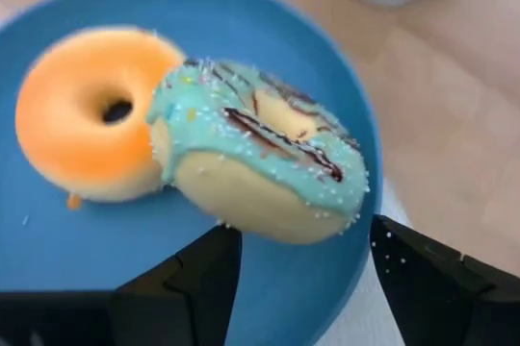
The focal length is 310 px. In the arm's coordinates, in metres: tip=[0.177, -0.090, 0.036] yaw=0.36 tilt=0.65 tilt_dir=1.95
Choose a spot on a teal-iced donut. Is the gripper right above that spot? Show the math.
Teal-iced donut: at (260, 144)
Where the gripper would land: (307, 228)
Offset right in the image ≈ -0.013 m
Offset up in the image ≈ 0.016 m
Image right, in the arm's axes = (cos(yaw), sin(yaw)) = (cos(0.36), sin(0.36)) = (0.936, 0.352)
Image up, in the arm's axes = (-sin(yaw), cos(yaw)) = (-0.352, 0.936)
Move = offset right × image right + offset up × image up = -0.013 × (0.936, 0.352) + 0.016 × (-0.352, 0.936) = (-0.018, 0.010) m
New position = tip + move = (0.177, -0.090) + (-0.018, 0.010) = (0.159, -0.080) m
Distance to move = √((-0.018)² + 0.010²) = 0.021 m
Lined up (within 0.02 m)? 0.021 ≥ 0.02, so no
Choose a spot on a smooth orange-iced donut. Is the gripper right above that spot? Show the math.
Smooth orange-iced donut: at (89, 110)
Where the gripper would land: (307, 228)
Offset right in the image ≈ -0.087 m
Offset up in the image ≈ 0.048 m
Image right, in the arm's axes = (cos(yaw), sin(yaw)) = (cos(0.36), sin(0.36)) = (0.936, 0.352)
Image up, in the arm's axes = (-sin(yaw), cos(yaw)) = (-0.352, 0.936)
Move = offset right × image right + offset up × image up = -0.087 × (0.936, 0.352) + 0.048 × (-0.352, 0.936) = (-0.098, 0.014) m
New position = tip + move = (0.177, -0.090) + (-0.098, 0.014) = (0.079, -0.076) m
Distance to move = √((-0.098)² + 0.014²) = 0.099 m
Lined up (within 0.02 m)? 0.099 ≥ 0.02, so no
